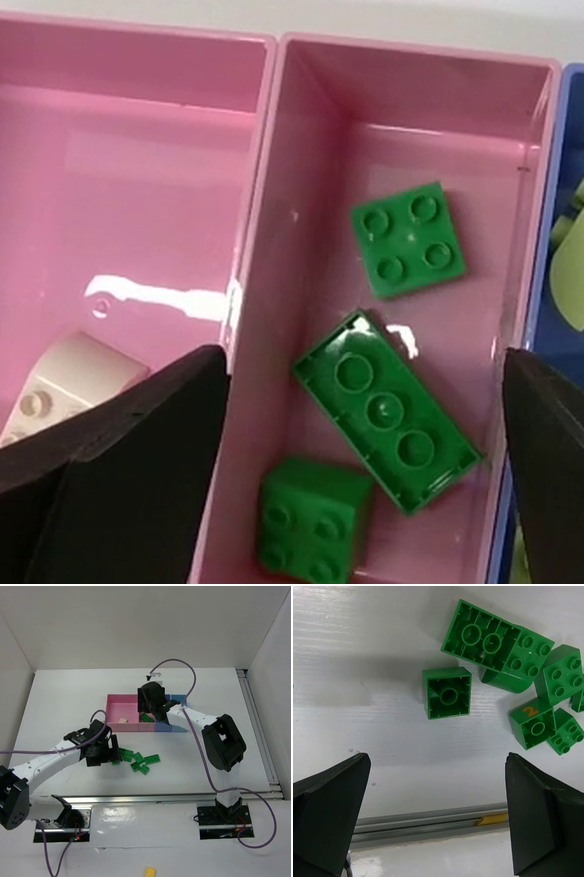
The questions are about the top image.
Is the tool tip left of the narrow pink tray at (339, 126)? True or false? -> False.
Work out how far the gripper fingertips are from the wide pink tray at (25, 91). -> 19.9 cm.
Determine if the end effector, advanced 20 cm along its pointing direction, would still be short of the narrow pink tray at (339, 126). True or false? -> False.
